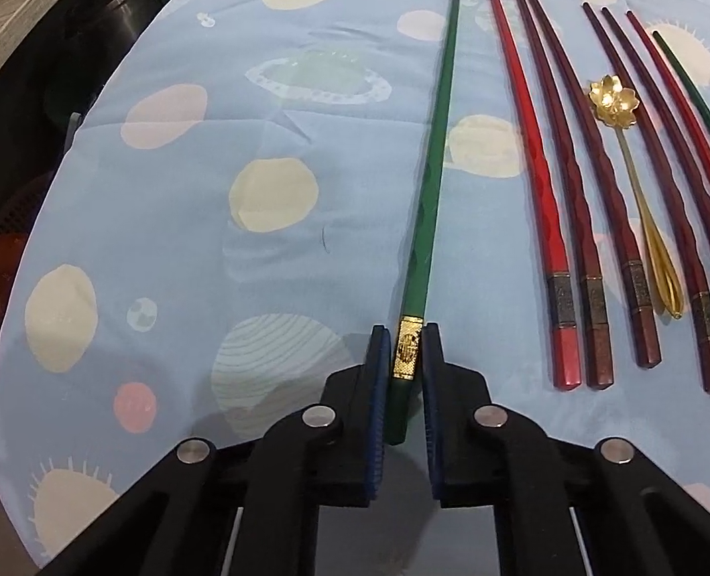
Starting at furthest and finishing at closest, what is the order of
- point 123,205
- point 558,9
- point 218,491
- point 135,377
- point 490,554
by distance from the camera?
point 558,9, point 123,205, point 135,377, point 490,554, point 218,491

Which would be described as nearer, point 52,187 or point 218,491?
point 218,491

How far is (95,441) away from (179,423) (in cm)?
4.0

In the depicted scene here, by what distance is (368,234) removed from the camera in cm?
14.5

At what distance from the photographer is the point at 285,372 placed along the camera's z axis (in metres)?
0.131

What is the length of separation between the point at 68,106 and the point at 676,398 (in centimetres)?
62.5

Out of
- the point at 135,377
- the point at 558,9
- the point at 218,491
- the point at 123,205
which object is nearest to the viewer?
the point at 218,491

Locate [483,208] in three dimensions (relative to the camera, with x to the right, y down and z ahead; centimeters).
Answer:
(4.7, -2.9, 14.5)

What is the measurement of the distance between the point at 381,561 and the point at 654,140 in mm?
204

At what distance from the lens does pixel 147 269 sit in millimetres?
147

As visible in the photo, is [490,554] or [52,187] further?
[52,187]

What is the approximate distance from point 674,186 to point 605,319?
7.6 centimetres

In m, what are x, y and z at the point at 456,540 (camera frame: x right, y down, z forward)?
(0.028, 0.079, 0.108)

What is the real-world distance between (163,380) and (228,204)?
7.1 centimetres

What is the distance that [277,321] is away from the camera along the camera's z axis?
0.448 feet

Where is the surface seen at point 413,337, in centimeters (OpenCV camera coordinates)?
(1.8, 1.6, 13.0)

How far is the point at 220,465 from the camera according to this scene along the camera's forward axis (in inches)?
2.78

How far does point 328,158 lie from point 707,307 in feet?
0.541

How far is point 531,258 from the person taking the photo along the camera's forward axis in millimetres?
136

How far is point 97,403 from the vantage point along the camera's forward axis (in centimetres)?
13.1

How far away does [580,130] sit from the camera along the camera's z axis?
0.155m

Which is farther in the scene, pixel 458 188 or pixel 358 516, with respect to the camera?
pixel 458 188

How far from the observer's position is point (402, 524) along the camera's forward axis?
4.39 inches
